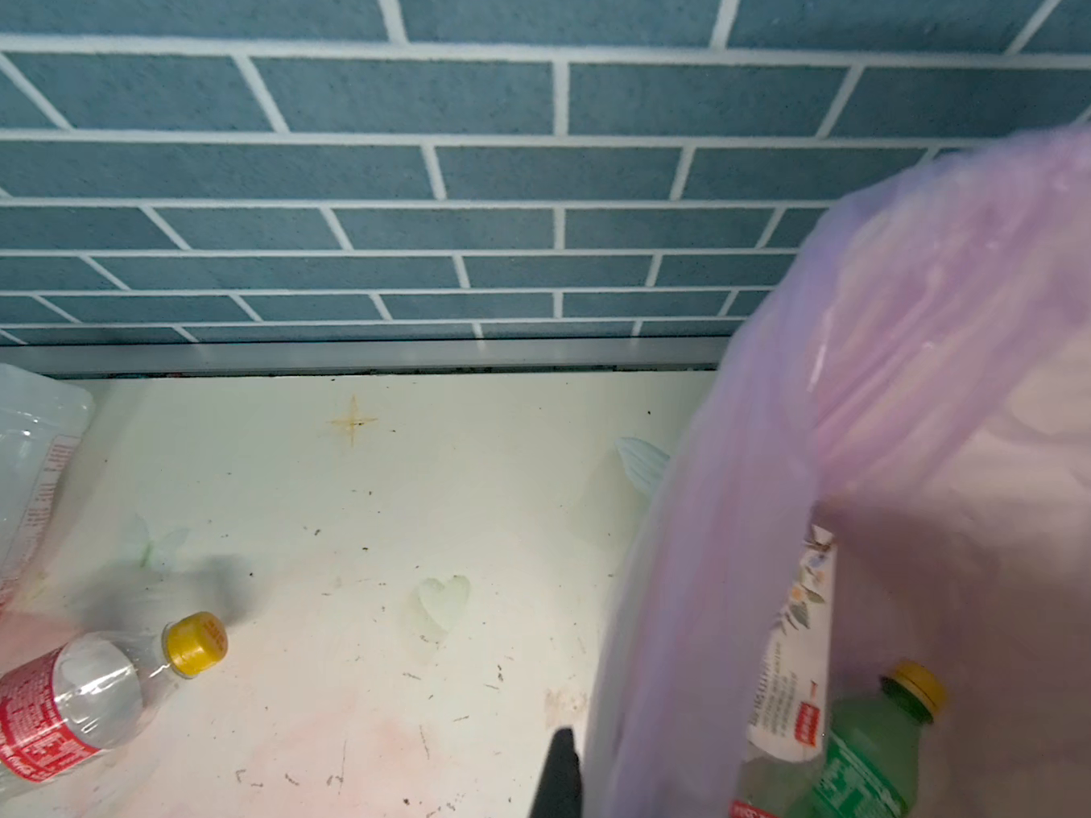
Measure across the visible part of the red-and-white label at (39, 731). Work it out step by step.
Actual span: about 5.7 cm
Edge pixels: (16, 668), (55, 775)
Apparent span = sqrt((55 - 16)^2 + (775 - 668)^2) = 114 px
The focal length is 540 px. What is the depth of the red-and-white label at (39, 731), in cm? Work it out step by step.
Depth = focal length * actual span / apparent span = 540 * 5.7 / 114 = 27.0 cm
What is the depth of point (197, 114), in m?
0.253
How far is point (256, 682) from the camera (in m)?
0.350
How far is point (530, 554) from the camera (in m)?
0.385
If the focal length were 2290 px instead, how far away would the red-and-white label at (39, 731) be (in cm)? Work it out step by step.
Depth = focal length * actual span / apparent span = 2290 * 5.7 / 114 = 114.5 cm
